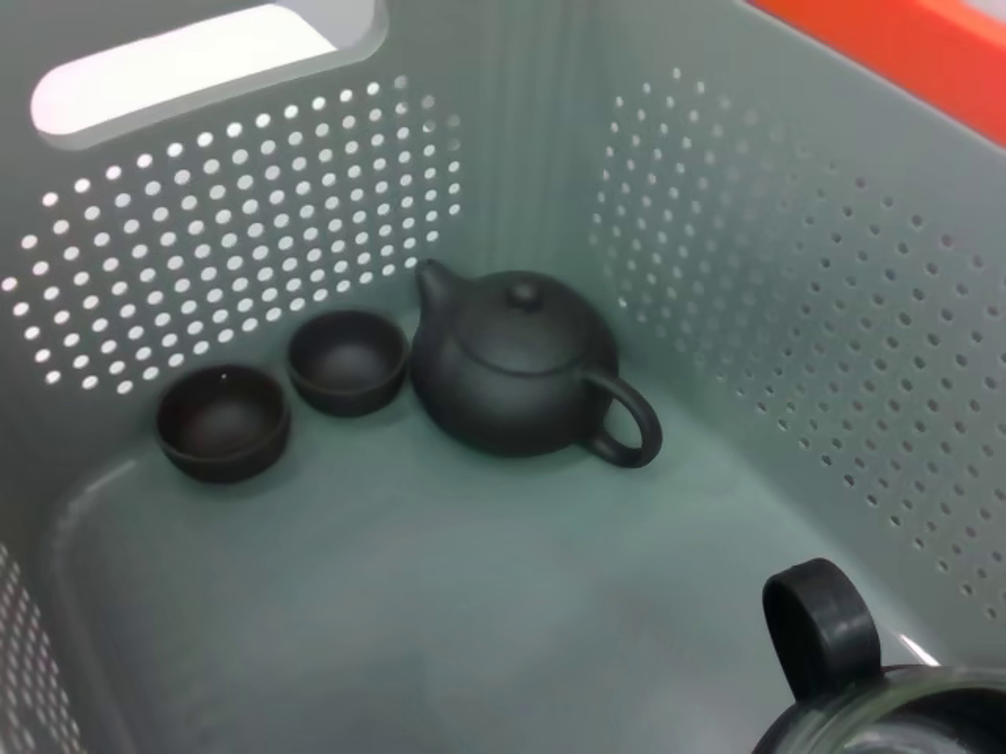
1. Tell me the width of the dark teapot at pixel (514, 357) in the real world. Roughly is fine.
roughly 3 in
